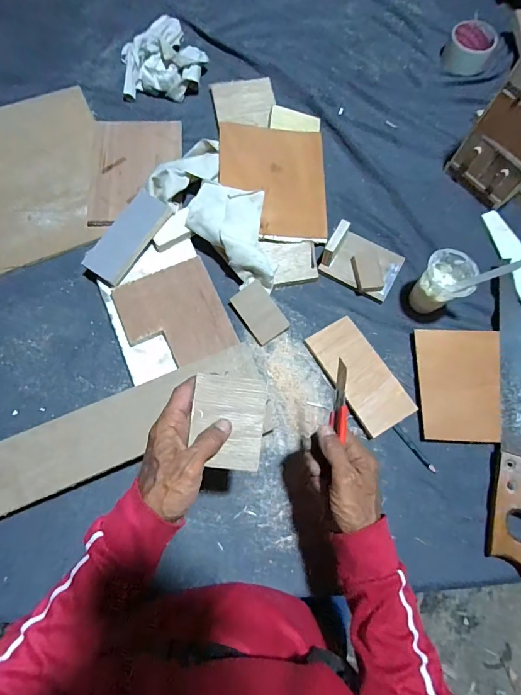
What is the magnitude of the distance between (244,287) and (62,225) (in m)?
0.313

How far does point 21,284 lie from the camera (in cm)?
59.2

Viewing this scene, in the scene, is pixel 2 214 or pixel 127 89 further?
pixel 127 89

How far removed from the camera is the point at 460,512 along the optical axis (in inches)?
20.19

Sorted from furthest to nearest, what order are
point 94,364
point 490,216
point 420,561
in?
point 490,216
point 94,364
point 420,561

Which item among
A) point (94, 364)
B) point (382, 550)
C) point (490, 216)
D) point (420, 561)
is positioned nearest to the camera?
point (382, 550)

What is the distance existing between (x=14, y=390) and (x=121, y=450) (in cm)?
19.0

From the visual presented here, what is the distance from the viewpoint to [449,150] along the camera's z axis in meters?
0.683

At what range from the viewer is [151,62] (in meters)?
0.687

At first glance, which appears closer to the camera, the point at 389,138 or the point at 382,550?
the point at 382,550

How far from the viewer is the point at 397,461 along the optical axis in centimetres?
53.1

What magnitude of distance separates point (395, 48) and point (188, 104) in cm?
42.8

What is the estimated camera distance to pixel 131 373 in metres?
0.537

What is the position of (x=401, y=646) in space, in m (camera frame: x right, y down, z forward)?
(0.118, 0.250, 0.320)

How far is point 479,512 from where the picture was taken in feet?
1.702

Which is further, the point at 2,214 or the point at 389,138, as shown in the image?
the point at 389,138

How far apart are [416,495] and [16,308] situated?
2.100 ft

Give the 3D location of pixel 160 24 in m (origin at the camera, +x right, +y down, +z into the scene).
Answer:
(-0.188, -0.605, 0.718)

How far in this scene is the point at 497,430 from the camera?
52.8 centimetres

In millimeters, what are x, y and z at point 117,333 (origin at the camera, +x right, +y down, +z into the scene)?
(-206, -19, 551)

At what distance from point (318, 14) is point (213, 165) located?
1.487 ft

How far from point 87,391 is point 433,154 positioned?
27.78 inches

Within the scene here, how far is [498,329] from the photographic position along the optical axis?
57.4 centimetres
